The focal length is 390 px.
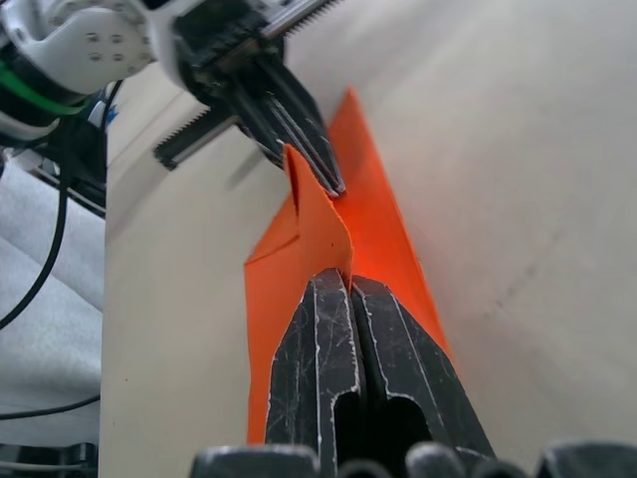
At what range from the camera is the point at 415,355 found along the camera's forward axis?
64 mm

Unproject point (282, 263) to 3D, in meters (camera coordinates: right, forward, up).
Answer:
(-0.016, 0.162, -0.011)

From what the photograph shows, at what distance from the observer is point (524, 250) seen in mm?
112

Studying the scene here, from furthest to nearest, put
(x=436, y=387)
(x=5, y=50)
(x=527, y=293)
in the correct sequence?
(x=5, y=50)
(x=527, y=293)
(x=436, y=387)

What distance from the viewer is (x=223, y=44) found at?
0.16m

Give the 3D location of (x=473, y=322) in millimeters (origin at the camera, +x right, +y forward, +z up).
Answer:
(43, 109, -24)

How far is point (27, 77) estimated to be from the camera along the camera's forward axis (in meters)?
0.23

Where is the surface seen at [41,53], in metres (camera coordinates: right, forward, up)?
(-0.160, 0.221, 0.105)

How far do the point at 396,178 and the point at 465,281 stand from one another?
5.3 centimetres

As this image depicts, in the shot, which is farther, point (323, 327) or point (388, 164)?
point (388, 164)

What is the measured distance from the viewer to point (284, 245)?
0.546ft

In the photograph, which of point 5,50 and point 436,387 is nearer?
point 436,387

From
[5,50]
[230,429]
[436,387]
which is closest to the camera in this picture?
[436,387]

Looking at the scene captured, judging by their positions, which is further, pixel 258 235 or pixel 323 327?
pixel 258 235

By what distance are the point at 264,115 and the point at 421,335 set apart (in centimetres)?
11.8

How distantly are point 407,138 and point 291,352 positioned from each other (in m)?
0.12

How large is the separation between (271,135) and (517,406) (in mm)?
122

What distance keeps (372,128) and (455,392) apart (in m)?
0.14

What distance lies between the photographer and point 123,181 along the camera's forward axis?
352 millimetres

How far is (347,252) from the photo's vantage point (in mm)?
99

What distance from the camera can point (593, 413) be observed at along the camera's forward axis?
0.09 metres

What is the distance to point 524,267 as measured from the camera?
10.9cm
